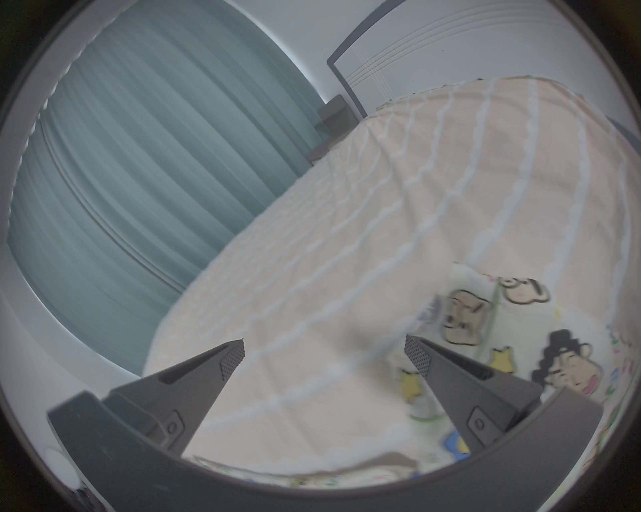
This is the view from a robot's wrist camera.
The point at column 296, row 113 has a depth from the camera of 102 centimetres.
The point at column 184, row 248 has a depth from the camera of 104 centimetres.
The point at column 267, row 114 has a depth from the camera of 94 centimetres.
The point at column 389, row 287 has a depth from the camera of 18 centimetres.
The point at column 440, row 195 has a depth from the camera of 20 centimetres.
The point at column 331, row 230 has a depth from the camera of 34 centimetres.
